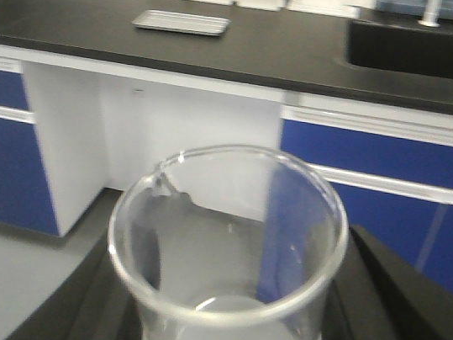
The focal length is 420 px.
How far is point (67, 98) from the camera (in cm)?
127.7
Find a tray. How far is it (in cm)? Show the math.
Position in the image: (181, 22)
Edge pixels: (136, 18), (226, 28)
Size in pixels = √((226 − 136)² + (28 − 18)²) = 91 px
Real size ≈ 25.2 cm
Distance from the camera = focal length × real size / size in pixels = 420 × 25.2 / 91 = 116.3 cm
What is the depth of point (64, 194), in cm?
134.0
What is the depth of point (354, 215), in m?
1.010
